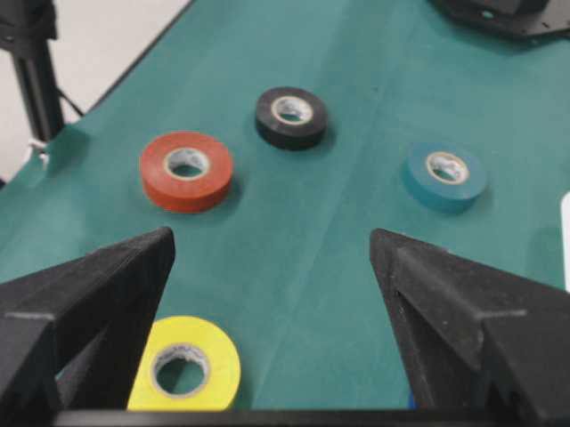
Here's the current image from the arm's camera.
Prompt: For my lab report, what is the width of the blue roll near x=443, y=175? [inches] Digits only.
Response: 2.6

Prompt: distance from the blue roll near x=443, y=175 to the yellow tape near x=181, y=337? [inches] Digits only.
Response: 10.5

